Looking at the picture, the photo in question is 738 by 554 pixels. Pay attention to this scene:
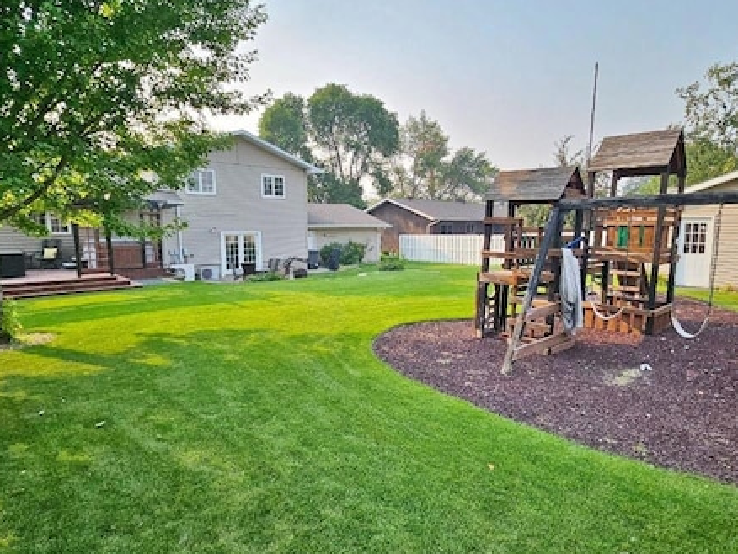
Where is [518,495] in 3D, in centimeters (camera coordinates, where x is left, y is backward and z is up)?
(-100, -298, -146)

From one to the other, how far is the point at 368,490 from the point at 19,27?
5.89 m

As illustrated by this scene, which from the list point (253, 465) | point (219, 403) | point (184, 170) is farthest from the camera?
point (184, 170)

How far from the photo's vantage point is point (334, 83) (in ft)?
145

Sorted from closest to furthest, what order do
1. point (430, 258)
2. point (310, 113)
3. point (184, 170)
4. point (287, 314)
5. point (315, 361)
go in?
point (315, 361) < point (184, 170) < point (287, 314) < point (430, 258) < point (310, 113)

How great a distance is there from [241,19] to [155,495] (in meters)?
8.53

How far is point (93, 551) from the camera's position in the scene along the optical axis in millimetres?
2537

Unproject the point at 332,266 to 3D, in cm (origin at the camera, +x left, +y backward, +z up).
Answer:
(165, -2125, 49)

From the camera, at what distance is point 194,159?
762cm

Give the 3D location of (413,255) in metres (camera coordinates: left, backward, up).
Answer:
(-2.79, -27.23, 1.35)

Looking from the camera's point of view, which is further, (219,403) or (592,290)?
(592,290)

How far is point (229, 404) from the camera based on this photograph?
15.2 feet

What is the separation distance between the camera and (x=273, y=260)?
766 inches

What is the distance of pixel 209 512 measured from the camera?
2866 millimetres

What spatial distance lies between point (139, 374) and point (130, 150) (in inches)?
138

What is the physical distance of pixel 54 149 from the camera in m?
5.74

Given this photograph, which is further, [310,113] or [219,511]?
[310,113]

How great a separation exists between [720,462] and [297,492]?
10.7 ft

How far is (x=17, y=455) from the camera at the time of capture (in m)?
3.63

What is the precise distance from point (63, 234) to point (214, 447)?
58.2ft

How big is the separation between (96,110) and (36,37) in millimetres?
1340

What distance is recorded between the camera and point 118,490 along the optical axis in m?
3.13

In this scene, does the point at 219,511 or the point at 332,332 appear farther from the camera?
the point at 332,332
